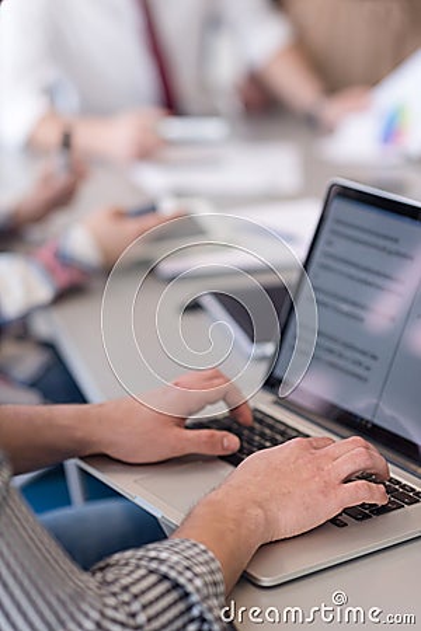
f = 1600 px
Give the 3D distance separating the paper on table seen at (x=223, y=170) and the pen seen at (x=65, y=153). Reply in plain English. They're about 1.0 feet apart.
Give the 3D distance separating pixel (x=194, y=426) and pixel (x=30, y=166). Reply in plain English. They're about 3.8 feet apart.
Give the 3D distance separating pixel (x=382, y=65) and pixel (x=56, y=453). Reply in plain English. They're about 5.7 feet apart.
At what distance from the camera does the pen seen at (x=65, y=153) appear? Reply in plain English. Estimated at 7.9 feet.
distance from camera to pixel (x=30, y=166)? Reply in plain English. About 8.8 feet.
